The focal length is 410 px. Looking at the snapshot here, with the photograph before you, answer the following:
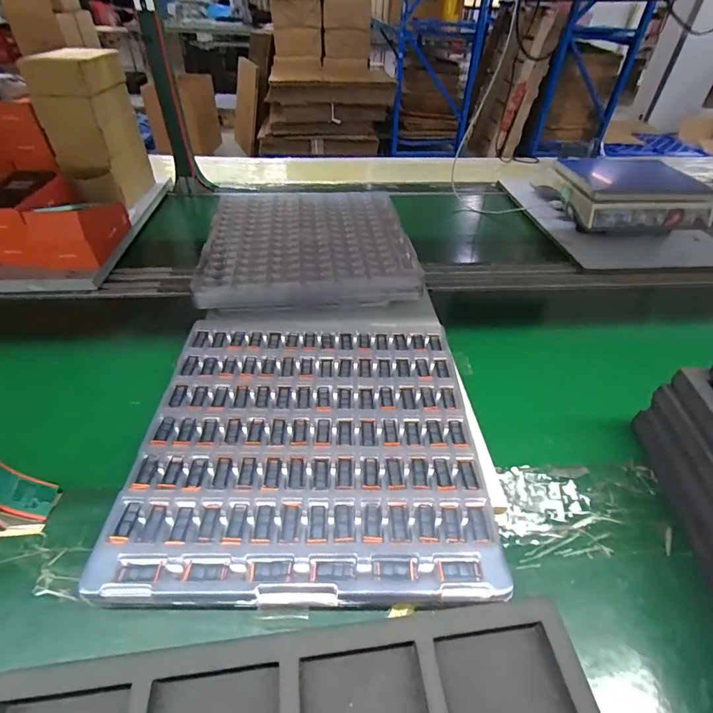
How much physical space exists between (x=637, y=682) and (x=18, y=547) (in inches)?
24.47

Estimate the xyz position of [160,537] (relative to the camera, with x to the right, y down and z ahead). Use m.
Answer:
(-0.194, 0.179, 0.403)

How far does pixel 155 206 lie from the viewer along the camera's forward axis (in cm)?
101.8

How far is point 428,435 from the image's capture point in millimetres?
502

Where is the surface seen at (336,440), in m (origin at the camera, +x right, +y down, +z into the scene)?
(-0.024, 0.102, 0.492)

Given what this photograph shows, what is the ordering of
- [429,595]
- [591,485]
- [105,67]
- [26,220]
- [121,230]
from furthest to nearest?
[105,67]
[121,230]
[26,220]
[591,485]
[429,595]

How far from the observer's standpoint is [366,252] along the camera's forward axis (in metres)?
0.75

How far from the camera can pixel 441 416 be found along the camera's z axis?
522mm

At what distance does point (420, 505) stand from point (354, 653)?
0.477 ft

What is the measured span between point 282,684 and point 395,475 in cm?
21.1

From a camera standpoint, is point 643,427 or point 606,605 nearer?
point 606,605

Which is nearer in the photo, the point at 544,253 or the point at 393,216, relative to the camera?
the point at 393,216

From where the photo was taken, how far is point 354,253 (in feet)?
2.42

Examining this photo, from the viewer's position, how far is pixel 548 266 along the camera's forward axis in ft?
2.94

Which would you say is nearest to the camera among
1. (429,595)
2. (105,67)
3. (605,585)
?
(429,595)

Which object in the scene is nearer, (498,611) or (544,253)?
(498,611)

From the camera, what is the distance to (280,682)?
33.2 cm

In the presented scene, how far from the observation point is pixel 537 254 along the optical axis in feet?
3.44

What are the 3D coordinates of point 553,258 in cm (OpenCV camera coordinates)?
(49.2, -24.5, 101.8)

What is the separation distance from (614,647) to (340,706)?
0.853 feet

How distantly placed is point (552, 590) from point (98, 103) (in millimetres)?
1115

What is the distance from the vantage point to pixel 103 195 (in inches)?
34.16

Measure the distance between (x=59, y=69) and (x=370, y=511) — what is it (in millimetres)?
979
